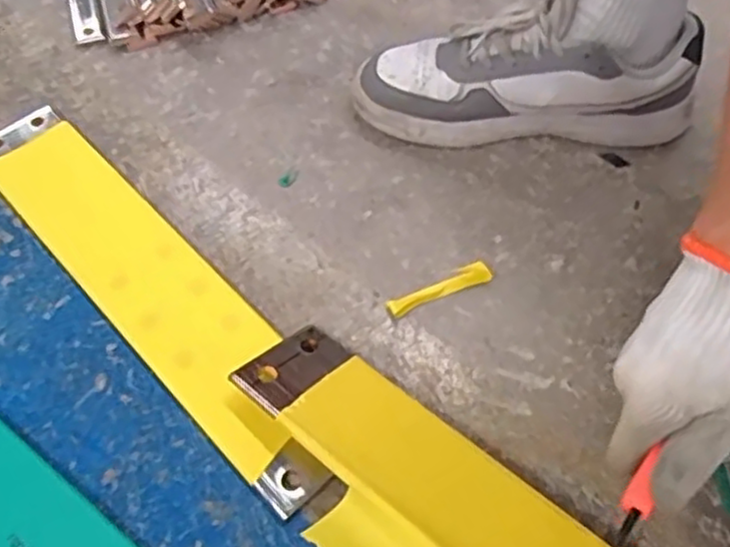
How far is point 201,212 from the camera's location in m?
0.550

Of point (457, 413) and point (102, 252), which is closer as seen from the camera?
point (457, 413)

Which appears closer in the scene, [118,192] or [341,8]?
[118,192]

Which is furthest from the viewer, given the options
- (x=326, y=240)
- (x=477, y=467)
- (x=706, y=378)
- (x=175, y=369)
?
(x=326, y=240)

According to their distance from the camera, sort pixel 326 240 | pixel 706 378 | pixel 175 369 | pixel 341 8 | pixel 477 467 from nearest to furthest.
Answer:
pixel 706 378, pixel 477 467, pixel 175 369, pixel 326 240, pixel 341 8

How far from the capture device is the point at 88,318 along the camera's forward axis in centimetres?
49.3

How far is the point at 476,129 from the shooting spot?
57.8cm

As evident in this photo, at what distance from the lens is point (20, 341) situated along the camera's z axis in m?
0.482

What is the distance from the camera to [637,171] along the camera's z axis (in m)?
0.585

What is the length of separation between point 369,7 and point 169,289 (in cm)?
36.9

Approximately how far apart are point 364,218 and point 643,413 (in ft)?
0.854

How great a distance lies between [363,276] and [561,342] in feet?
0.496

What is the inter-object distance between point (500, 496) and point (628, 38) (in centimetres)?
34.0

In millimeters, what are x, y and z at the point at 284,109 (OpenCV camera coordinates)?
(-72, -146, 608)

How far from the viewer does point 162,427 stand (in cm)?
45.6

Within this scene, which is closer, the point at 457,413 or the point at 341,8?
the point at 457,413

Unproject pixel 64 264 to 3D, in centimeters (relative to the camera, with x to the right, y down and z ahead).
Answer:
(-22.8, -0.7, 51.7)

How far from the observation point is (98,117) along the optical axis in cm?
59.5

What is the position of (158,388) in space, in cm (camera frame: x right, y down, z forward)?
(-14.1, 7.8, 46.9)

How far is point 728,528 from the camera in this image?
43.5 cm

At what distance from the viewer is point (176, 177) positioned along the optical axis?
1.859 ft

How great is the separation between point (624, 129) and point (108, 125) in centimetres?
44.0
